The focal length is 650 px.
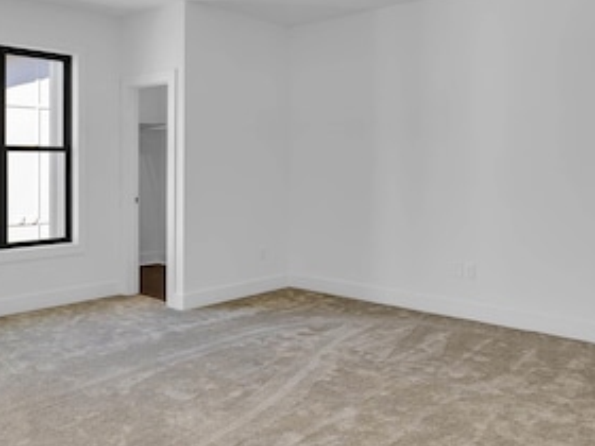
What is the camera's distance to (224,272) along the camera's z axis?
6064 millimetres

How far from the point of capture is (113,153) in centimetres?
600

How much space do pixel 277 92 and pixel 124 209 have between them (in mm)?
1927

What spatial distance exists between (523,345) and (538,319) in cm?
45

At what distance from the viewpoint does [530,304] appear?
17.9 feet

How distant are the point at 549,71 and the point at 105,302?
4106 mm

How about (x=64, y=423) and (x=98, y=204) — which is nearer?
(x=64, y=423)

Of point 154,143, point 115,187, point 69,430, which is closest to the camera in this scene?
point 69,430

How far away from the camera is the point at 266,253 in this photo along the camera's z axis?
21.4ft

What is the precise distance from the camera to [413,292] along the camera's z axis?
19.8 feet

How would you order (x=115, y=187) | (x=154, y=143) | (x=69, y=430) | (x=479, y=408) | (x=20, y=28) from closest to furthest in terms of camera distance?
1. (x=69, y=430)
2. (x=479, y=408)
3. (x=20, y=28)
4. (x=115, y=187)
5. (x=154, y=143)

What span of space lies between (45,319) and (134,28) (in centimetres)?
279

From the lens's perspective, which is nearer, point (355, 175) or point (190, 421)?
point (190, 421)

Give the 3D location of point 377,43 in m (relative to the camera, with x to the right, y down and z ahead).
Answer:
(0.70, -1.65, 6.07)

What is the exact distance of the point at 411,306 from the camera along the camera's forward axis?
6047 millimetres

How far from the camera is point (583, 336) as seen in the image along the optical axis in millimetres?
5240

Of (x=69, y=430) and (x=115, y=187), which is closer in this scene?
(x=69, y=430)

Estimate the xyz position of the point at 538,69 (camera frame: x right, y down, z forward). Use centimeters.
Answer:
(177, -119, 527)

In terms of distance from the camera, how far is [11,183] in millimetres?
5331

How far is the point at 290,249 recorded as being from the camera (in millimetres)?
6814

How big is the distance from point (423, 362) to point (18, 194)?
354 centimetres

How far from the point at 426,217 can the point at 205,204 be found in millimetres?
1911

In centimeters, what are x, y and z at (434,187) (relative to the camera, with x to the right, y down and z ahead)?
(112, -32, 587)
